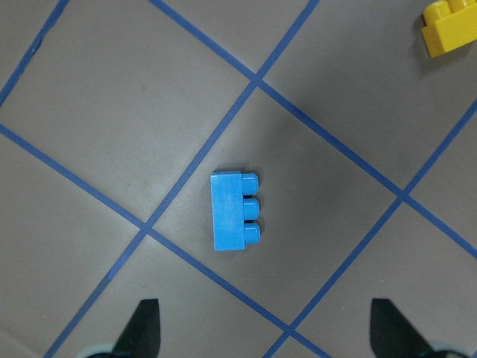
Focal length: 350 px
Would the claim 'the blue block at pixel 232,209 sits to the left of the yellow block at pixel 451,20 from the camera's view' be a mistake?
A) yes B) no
B) no
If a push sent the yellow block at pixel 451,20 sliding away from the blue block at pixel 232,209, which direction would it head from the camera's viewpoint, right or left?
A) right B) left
A) right
